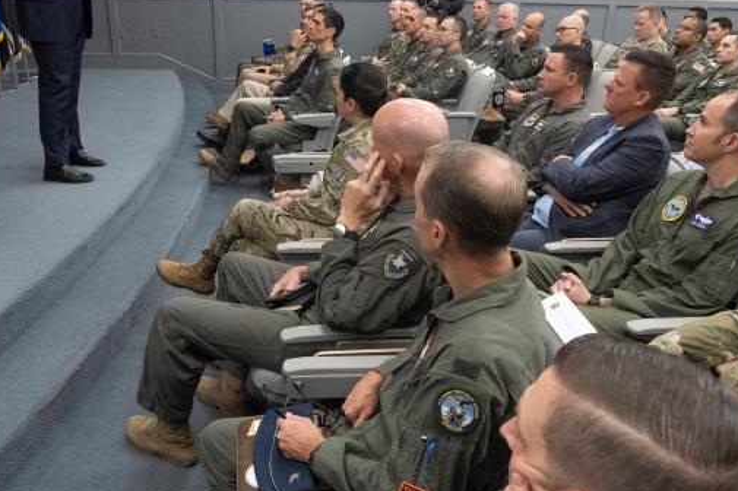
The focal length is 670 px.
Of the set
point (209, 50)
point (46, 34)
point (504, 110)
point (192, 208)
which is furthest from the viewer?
point (209, 50)

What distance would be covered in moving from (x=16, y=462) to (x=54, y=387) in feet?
0.81

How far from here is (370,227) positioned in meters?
1.76

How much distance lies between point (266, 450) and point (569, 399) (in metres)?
0.76

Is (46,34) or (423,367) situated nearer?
(423,367)

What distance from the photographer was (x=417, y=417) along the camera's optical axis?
42.8 inches

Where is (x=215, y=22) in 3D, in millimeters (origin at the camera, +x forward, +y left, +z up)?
(6764, 1561, 2236)

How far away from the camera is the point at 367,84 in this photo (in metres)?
2.61

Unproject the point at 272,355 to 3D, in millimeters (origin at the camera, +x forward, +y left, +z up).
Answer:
(1778, 263, -298)

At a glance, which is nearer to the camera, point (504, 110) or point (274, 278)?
point (274, 278)

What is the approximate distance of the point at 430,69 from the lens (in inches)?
188

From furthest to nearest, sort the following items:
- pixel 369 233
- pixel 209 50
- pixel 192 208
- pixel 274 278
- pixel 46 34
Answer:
1. pixel 209 50
2. pixel 192 208
3. pixel 46 34
4. pixel 274 278
5. pixel 369 233

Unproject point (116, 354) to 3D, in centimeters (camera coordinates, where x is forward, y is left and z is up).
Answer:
(236, 92, -40)

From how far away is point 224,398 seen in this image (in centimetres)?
210

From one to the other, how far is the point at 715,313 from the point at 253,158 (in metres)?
2.89

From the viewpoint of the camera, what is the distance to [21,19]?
2903 millimetres

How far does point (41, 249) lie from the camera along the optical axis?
2403mm

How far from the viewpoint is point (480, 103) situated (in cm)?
371

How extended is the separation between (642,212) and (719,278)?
0.34 meters

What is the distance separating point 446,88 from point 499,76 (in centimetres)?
77

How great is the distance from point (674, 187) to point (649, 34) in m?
3.61

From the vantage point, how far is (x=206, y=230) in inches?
140
